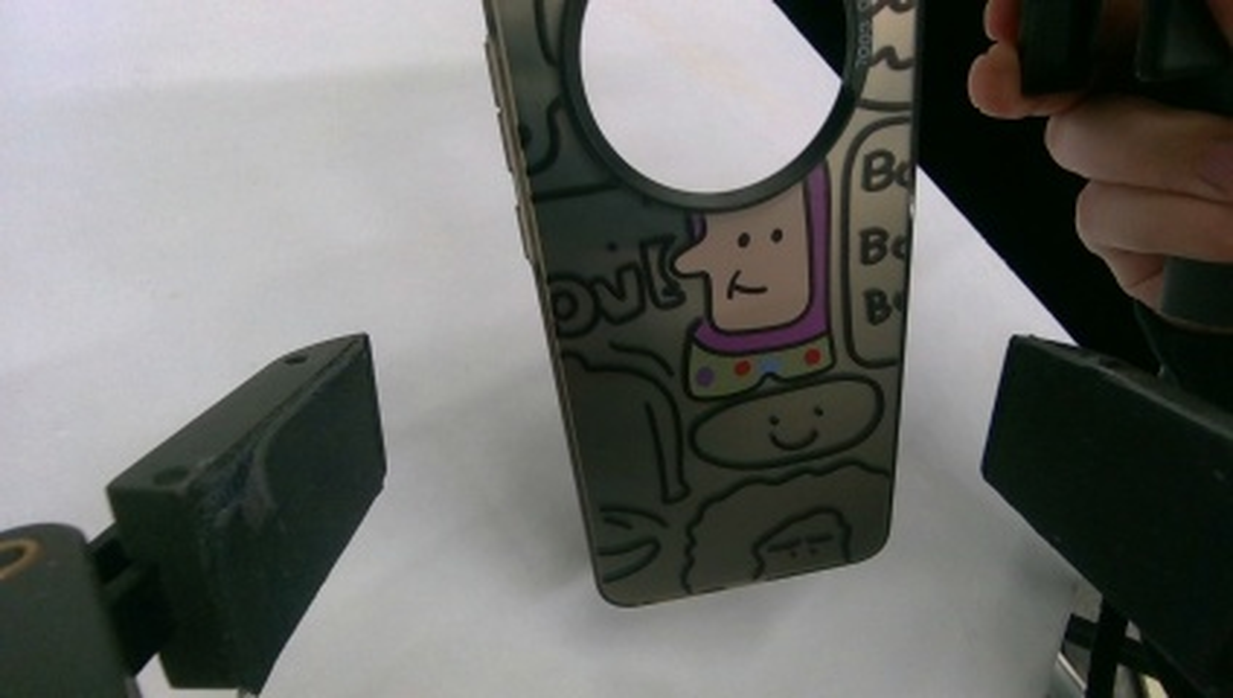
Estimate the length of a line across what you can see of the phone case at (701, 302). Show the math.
Actual size ≈ 7.8 cm
Opposite edges: (542, 302), (905, 302)
Size in the image = 905 - 542 = 363 px
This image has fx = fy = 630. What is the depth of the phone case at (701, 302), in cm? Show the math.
Distance from the camera = focal length * actual size / size in the image = 630 * 7.8 / 363 = 13.5 cm
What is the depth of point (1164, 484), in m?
0.070
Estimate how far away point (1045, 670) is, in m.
0.259
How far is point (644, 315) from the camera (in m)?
0.130
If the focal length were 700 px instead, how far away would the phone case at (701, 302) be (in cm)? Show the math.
Distance from the camera = focal length * actual size / size in the image = 700 * 7.8 / 363 = 15.0 cm
